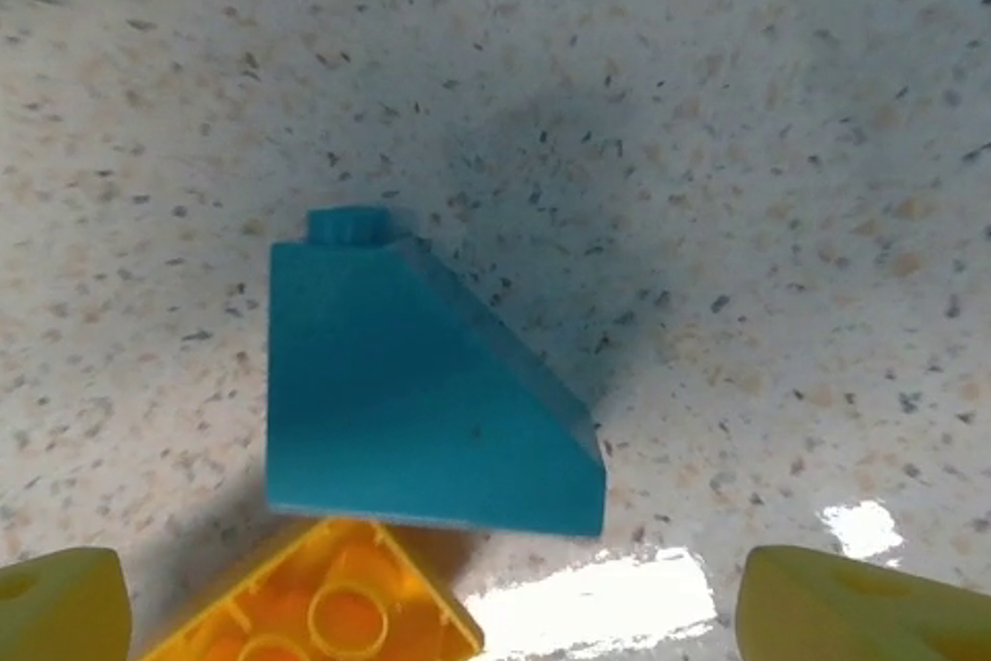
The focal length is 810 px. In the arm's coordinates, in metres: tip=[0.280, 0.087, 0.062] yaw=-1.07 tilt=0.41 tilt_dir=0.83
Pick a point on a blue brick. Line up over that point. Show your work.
Blue brick: at (417, 406)
Going straight down, the gripper lands at: (449, 527)
Error right in the image ≈ -0.004 m
Error up in the image ≈ 0.017 m
Image right, in the arm's axes = (cos(yaw), sin(yaw)) = (cos(-1.07), sin(-1.07)) = (0.480, -0.877)
Image up, in the arm's axes = (-sin(yaw), cos(yaw)) = (0.877, 0.480)
Move = error right × image right + error up × image up = -0.004 × (0.480, -0.877) + 0.017 × (0.877, 0.480) = (0.013, 0.012) m
New position = tip + move = (0.280, 0.087) + (0.013, 0.012) = (0.293, 0.099) m
Length of the move = √(0.013² + 0.012²) = 0.018 m
Already lined up (within 0.02 m)? 0.018 < 0.02, so yes
